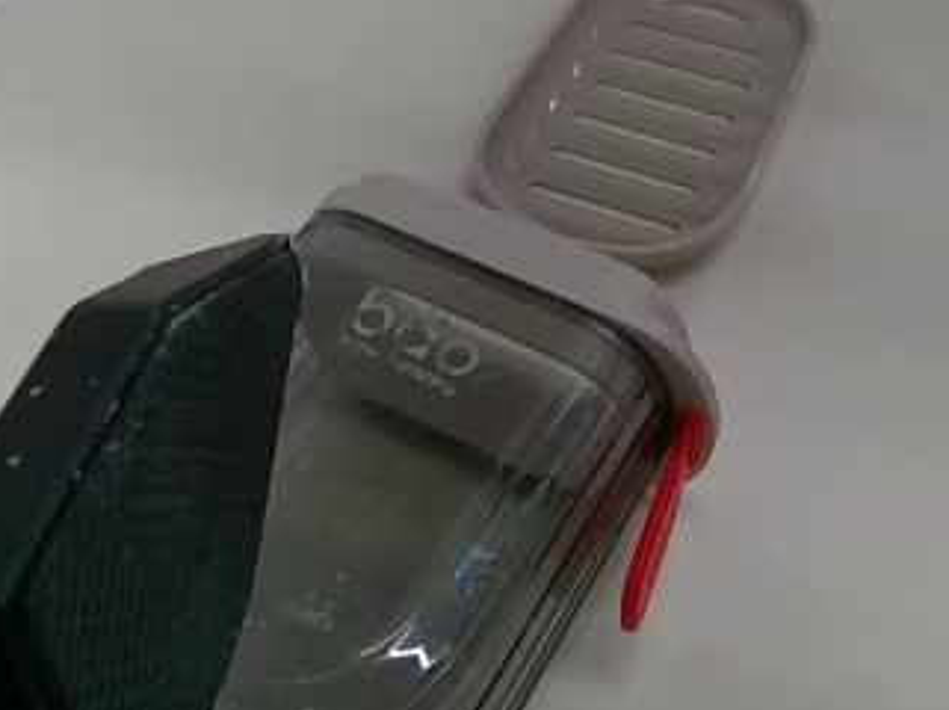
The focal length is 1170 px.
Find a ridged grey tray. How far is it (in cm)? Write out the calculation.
Location: (651, 90)
Edges: (535, 51), (772, 150)
Span in pixels = √((772 - 535)² + (150 - 51)²) = 257 px
Actual span ≈ 6.1 cm
Depth = focal length × actual span / span in pixels = 1170 × 6.1 / 257 = 27.8 cm
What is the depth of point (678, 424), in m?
0.182
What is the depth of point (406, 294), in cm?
18.5
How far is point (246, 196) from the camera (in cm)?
25.1
